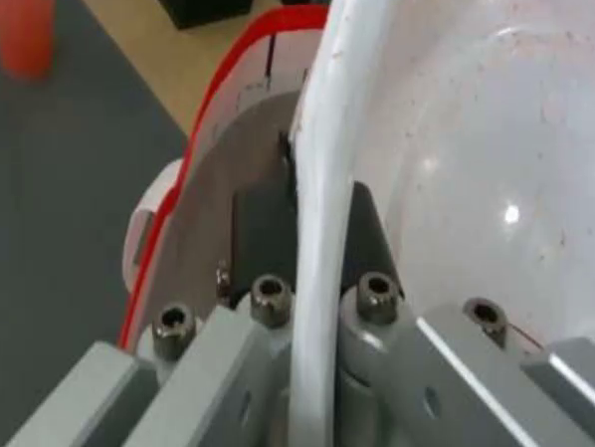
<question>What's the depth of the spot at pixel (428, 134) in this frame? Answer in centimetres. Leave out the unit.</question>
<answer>17.4</answer>
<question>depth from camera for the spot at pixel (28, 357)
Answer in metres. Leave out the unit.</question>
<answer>0.369</answer>
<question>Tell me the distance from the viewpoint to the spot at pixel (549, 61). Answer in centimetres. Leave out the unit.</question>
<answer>17.2</answer>
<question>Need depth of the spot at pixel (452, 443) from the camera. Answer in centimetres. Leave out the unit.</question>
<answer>8.1</answer>
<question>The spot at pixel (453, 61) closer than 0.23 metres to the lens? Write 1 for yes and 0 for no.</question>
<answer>1</answer>
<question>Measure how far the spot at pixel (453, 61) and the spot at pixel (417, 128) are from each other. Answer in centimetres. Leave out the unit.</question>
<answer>2.1</answer>
